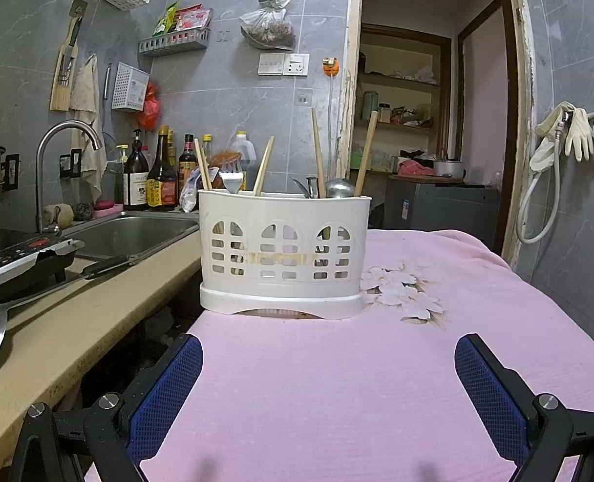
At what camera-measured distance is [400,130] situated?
211.8 centimetres

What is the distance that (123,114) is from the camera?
2.806 ft

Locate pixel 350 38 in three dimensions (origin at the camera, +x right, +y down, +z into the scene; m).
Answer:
(0.169, -0.709, 0.858)

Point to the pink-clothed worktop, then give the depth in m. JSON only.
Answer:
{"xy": [372, 410], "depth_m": 0.177}

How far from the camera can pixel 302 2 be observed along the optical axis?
2.726 feet

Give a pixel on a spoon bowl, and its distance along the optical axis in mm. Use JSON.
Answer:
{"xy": [339, 188], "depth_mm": 346}

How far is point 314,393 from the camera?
19.5 centimetres

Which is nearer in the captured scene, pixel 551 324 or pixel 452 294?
pixel 551 324

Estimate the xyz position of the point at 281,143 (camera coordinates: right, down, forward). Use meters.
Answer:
(-0.055, -0.328, 0.970)

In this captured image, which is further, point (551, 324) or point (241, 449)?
point (551, 324)

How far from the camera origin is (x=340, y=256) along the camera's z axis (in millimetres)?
304

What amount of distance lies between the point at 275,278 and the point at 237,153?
69.9cm

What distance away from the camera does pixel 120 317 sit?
270 millimetres

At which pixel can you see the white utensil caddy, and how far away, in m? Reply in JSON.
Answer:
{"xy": [284, 254], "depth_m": 0.296}

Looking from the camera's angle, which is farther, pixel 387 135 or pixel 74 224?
pixel 387 135

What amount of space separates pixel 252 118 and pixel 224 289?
80.1cm

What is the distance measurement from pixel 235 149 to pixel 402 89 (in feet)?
5.796

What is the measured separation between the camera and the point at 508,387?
0.063m

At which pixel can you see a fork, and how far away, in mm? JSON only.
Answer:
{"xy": [232, 180], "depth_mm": 342}

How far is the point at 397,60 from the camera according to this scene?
1.985 m

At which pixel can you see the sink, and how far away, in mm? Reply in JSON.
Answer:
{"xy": [138, 234], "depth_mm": 797}

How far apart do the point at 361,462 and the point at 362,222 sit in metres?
0.228
